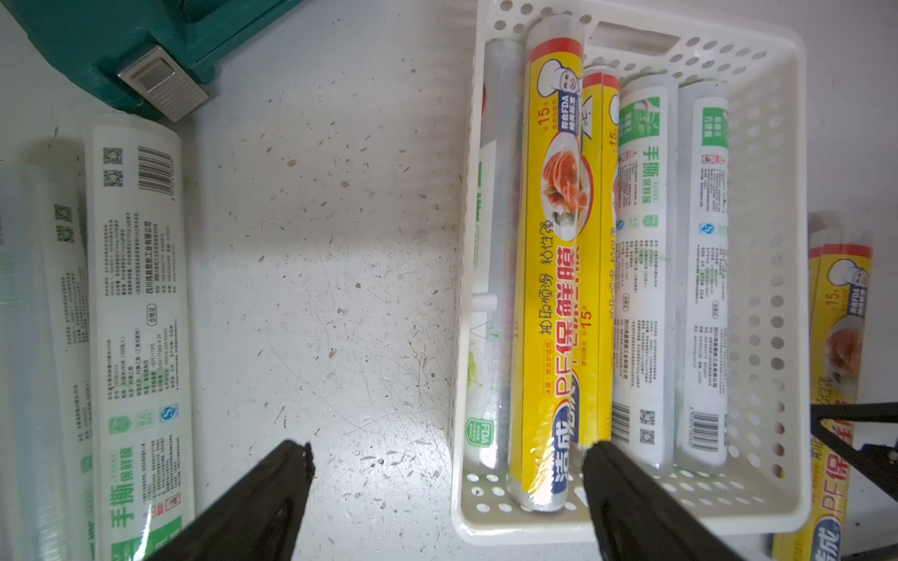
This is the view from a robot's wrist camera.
Guess how far the basket is from the lens. Measure in m.
Answer: 0.24 m
Length of the barcode at pixel x=154, y=162 (longest side)? Measure in m.
Answer: 0.03 m
